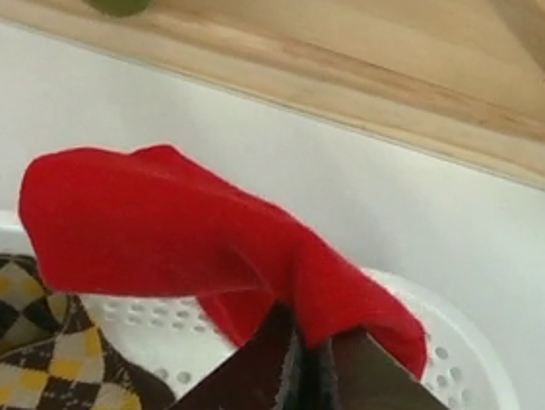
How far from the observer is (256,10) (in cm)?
51.7

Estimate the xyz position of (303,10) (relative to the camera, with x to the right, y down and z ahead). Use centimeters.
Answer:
(2.2, -13.5, 52.7)

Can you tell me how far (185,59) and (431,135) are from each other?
0.163 meters

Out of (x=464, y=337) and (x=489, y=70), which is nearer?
(x=464, y=337)

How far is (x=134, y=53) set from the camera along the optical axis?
47.1cm

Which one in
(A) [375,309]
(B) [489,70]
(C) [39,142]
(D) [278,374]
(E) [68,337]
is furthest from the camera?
(B) [489,70]

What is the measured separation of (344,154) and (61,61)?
184mm

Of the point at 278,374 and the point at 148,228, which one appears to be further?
the point at 148,228

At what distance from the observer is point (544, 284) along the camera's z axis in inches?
19.06

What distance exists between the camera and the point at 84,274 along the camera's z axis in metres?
0.164

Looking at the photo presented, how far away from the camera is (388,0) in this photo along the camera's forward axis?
55.3cm

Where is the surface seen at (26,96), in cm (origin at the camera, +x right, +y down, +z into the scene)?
(-14.3, -6.4, 45.1)

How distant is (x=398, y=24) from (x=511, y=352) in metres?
0.244

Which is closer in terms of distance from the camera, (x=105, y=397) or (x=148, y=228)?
(x=148, y=228)

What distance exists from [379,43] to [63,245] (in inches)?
16.02

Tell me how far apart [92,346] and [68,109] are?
176 millimetres

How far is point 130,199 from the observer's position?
5.98 inches

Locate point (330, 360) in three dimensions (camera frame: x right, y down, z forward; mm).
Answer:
(8, 21, 101)

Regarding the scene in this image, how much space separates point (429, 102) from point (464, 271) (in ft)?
0.355

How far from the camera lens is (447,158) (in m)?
0.506

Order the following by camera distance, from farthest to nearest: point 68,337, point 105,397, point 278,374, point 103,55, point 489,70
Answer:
point 489,70, point 103,55, point 105,397, point 68,337, point 278,374

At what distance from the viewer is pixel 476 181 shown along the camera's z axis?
1.664 ft

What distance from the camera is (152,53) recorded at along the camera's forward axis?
18.39 inches
